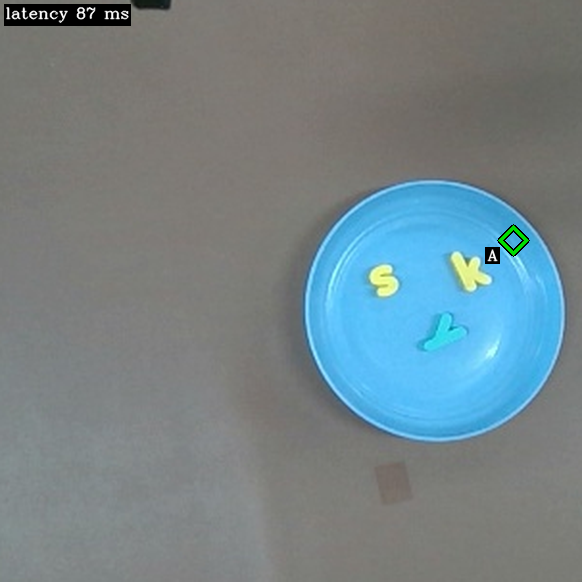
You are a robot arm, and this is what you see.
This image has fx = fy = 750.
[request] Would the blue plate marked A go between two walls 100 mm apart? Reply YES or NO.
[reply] NO
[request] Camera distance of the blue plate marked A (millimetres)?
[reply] Approximately 585 mm.
